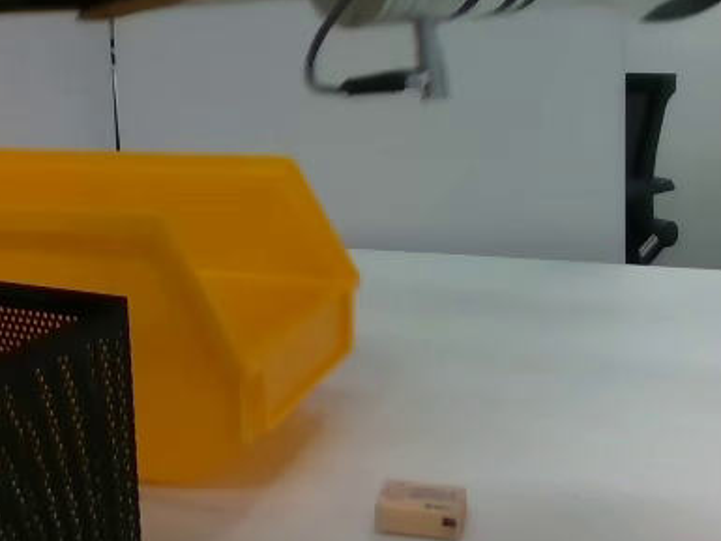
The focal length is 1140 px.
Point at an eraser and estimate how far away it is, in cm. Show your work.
Position in the image: (422, 511)
Opposite edges: (375, 505), (464, 514)
Apparent size = √((464 − 375)² + (514 − 505)²) = 89 px
Real size ≈ 3.3 cm
Distance from the camera = focal length × real size / apparent size = 1140 × 3.3 / 89 = 42.3 cm
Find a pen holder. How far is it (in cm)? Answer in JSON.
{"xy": [14, 455], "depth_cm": 32.2}
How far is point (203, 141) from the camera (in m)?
0.915
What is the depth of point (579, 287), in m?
0.739
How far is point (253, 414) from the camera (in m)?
0.452
